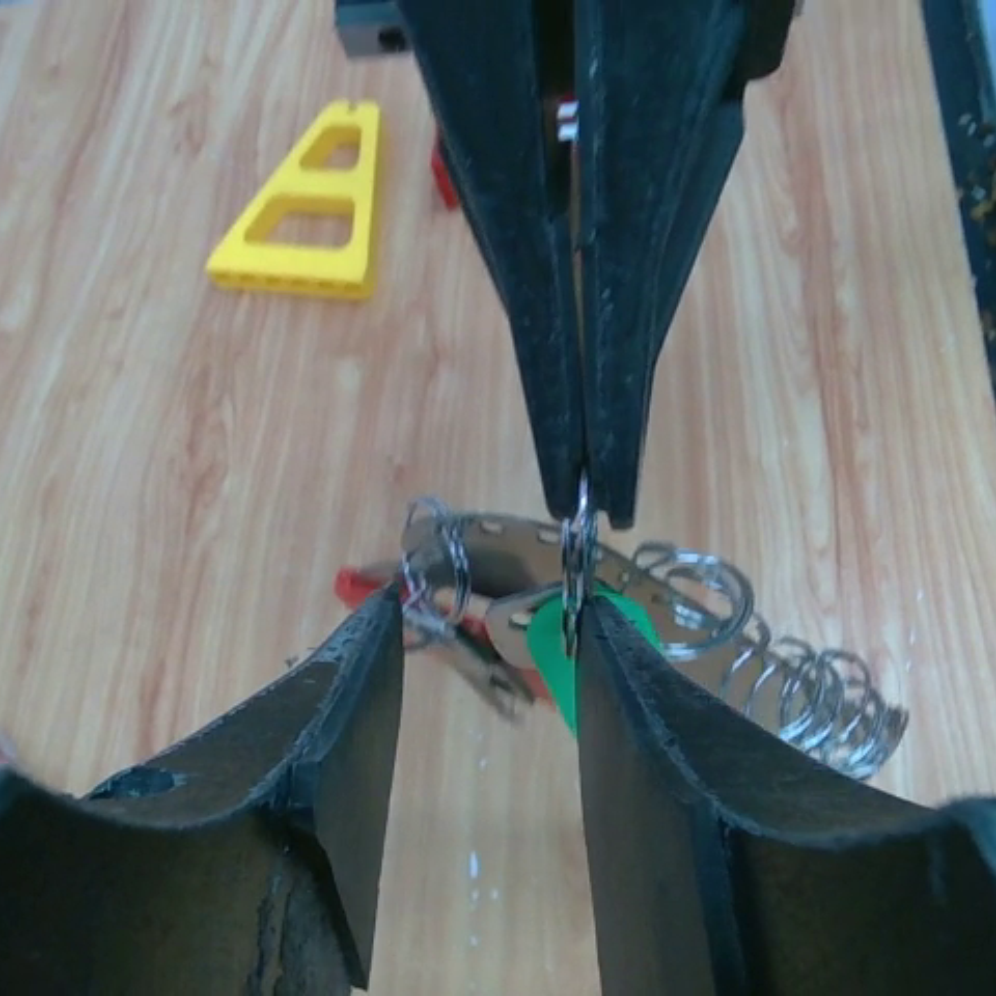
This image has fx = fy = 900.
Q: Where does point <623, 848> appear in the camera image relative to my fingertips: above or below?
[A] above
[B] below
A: B
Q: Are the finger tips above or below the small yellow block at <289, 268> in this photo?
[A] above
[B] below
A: B
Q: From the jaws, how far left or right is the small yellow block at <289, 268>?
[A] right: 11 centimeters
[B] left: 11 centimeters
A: B
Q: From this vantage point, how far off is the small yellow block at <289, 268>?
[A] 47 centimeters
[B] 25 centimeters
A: A
